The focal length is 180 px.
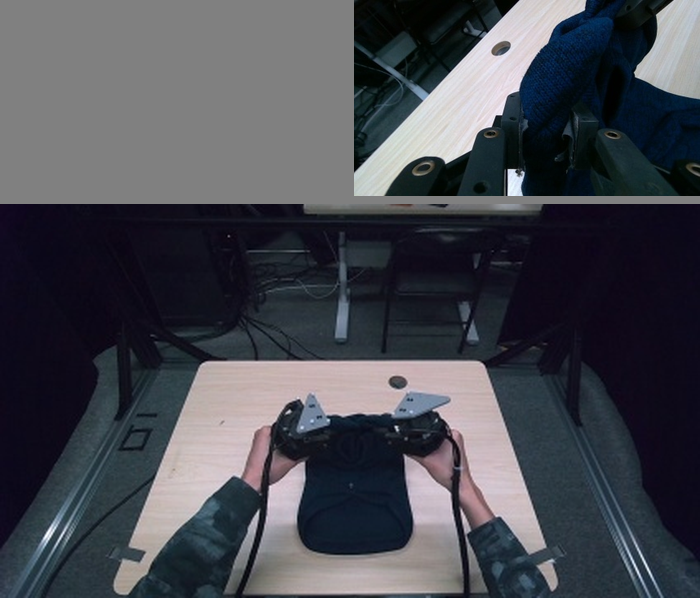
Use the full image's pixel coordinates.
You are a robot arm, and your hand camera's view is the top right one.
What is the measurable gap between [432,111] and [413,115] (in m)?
0.051

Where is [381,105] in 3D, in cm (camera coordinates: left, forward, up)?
(137.1, 166.1, -7.2)

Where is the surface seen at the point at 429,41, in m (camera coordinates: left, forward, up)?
(0.611, 1.101, 0.351)

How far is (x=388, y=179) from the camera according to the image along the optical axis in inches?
12.27

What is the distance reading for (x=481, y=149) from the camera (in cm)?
6.2

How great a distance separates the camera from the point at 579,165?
82mm

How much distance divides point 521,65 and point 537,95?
298 millimetres

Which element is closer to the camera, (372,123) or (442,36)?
(442,36)

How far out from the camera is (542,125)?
3.22 inches

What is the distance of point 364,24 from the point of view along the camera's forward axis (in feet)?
4.432

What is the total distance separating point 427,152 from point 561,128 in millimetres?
316

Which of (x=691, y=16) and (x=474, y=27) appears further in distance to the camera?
(x=474, y=27)

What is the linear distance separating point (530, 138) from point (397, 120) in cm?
177.3

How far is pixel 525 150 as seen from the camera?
0.085 m

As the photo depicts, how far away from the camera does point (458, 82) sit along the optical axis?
0.404m

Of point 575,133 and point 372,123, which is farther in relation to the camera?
point 372,123

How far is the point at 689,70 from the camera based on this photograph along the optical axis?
25.4 centimetres
